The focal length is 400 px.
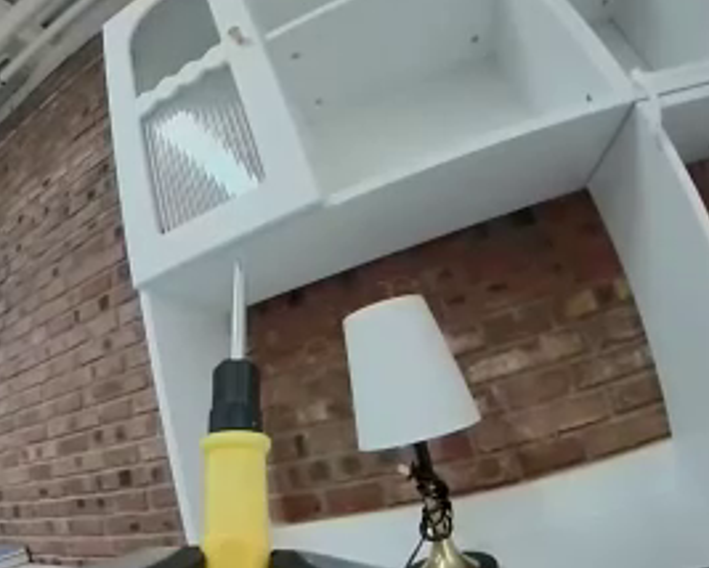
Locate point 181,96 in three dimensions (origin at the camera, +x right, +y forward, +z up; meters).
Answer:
(-0.260, 0.595, 0.313)

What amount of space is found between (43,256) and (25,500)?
31.45 inches

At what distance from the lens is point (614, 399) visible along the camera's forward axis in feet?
2.146

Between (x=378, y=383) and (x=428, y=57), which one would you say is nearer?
(x=378, y=383)

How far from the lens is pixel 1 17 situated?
955 millimetres

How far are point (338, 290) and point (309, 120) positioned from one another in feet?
1.120

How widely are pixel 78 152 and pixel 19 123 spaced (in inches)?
20.56

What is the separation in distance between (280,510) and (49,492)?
751 mm

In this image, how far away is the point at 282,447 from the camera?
2.438ft

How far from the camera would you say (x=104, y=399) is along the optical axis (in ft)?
2.810

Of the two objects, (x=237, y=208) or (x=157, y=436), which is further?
(x=157, y=436)

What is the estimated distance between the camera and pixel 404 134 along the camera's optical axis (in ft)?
2.495

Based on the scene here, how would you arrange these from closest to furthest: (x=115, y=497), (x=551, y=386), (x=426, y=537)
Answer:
(x=426, y=537) → (x=551, y=386) → (x=115, y=497)

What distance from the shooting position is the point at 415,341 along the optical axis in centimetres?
48.7

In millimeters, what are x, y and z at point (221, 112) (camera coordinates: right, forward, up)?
(-185, 569, 262)

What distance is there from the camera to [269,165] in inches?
20.49

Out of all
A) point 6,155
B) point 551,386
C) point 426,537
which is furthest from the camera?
point 6,155

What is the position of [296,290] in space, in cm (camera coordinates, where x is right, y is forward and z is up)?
(-11.6, 81.3, -1.2)

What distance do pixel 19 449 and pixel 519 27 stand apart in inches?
63.05

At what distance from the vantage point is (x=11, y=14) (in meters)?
0.952

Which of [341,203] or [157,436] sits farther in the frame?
[157,436]

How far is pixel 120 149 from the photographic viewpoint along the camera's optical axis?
1.958ft

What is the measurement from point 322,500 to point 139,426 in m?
0.479
